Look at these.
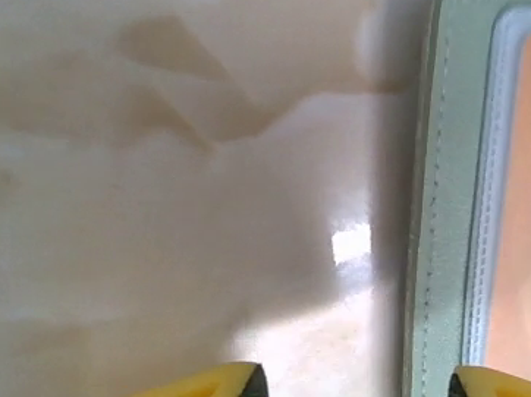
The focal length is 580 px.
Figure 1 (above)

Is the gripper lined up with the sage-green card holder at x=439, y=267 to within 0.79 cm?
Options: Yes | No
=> No
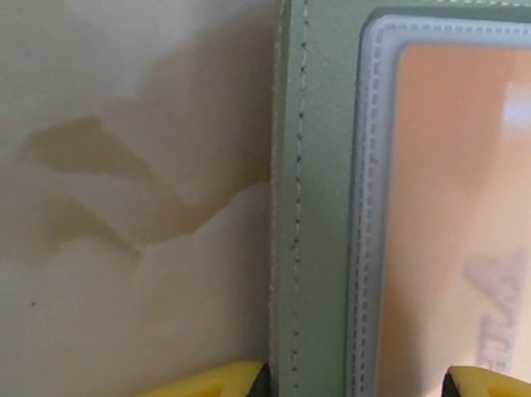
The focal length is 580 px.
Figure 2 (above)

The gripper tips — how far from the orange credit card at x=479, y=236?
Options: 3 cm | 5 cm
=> 3 cm
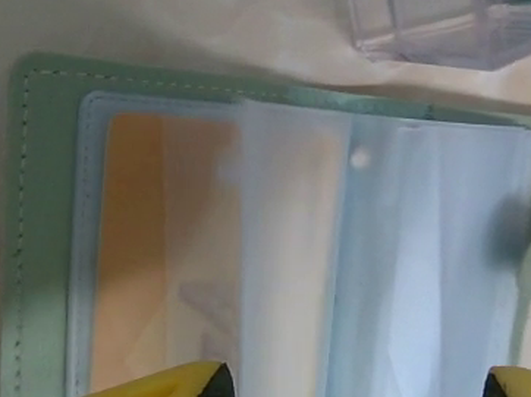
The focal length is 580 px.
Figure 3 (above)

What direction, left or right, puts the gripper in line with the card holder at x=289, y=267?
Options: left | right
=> left
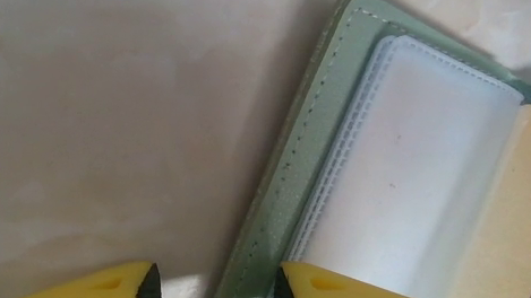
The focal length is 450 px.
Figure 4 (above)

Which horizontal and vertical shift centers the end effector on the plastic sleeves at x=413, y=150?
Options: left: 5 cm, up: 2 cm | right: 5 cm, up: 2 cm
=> right: 5 cm, up: 2 cm
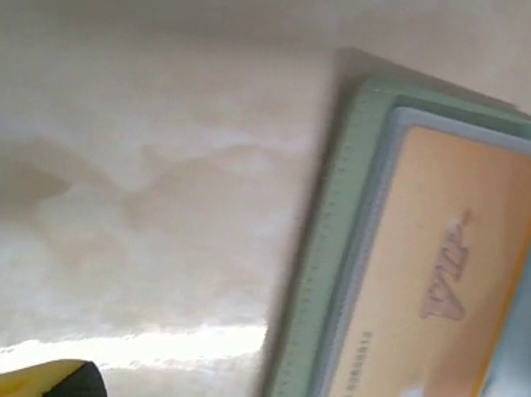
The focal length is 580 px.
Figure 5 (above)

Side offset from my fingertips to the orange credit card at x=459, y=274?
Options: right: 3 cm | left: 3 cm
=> right: 3 cm
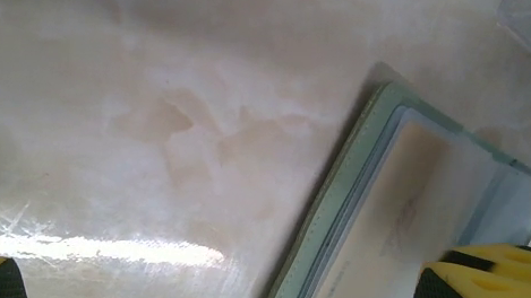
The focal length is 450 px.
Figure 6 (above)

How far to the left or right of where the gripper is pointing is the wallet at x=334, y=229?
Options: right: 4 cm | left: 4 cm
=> right: 4 cm
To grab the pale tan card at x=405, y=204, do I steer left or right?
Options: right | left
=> right
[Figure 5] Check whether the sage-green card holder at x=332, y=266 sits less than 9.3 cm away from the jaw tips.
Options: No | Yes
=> Yes
